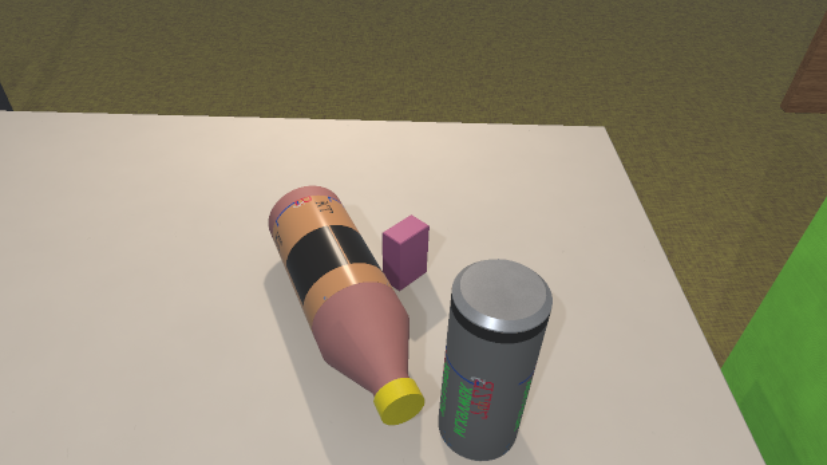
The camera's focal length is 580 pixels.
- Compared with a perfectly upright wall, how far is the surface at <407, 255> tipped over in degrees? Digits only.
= 0
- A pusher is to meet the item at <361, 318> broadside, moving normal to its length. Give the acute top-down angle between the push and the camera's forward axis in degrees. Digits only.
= 65
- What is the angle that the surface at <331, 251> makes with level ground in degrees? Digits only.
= 6
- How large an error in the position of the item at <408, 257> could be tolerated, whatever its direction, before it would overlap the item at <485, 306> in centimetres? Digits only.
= 11.0
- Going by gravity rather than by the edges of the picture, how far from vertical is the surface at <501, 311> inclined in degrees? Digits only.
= 90
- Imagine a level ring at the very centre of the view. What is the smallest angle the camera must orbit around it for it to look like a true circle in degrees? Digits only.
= 50
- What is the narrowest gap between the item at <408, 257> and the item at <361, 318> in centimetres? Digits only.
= 1.2
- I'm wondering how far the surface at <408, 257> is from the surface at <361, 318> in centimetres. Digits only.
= 10.3
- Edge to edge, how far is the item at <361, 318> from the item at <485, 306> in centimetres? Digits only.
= 1.0
